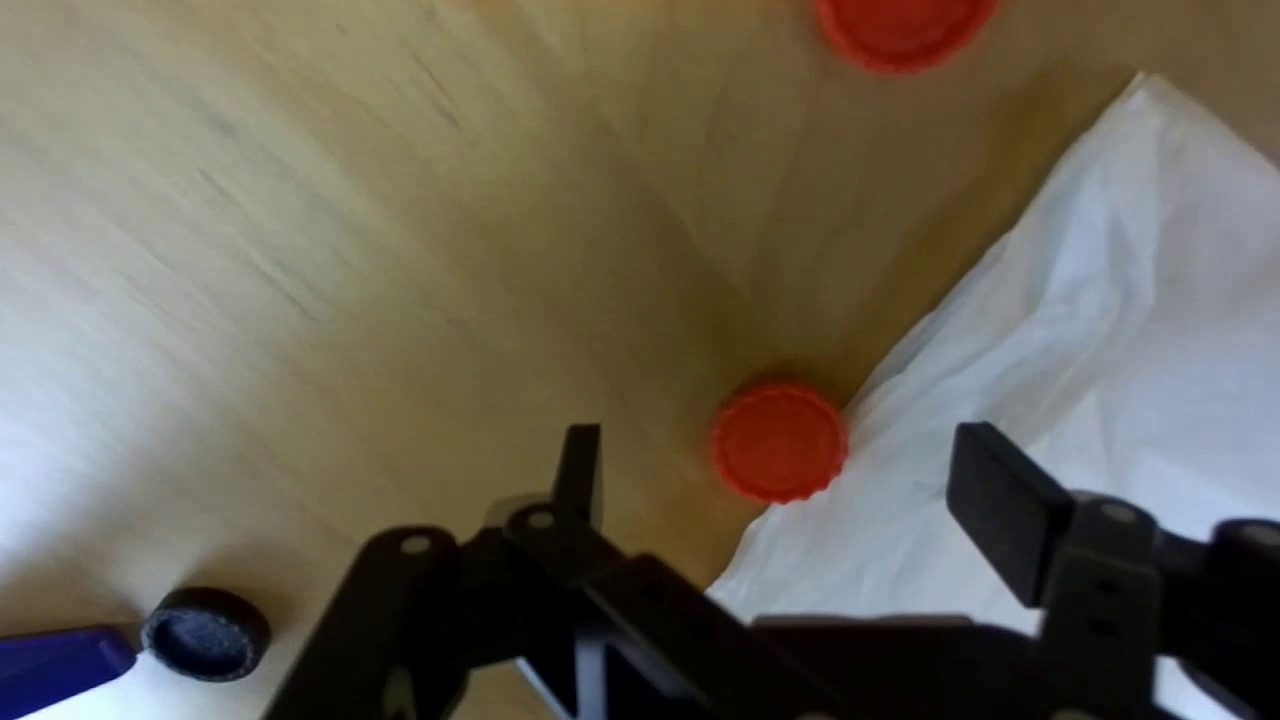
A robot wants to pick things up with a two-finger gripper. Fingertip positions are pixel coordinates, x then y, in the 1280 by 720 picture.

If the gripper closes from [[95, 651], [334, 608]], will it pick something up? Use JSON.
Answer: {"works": false, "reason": "blocked"}

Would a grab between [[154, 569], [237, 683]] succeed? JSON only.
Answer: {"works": true}

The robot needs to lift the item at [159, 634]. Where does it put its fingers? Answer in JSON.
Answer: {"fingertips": [[129, 549], [287, 693]]}

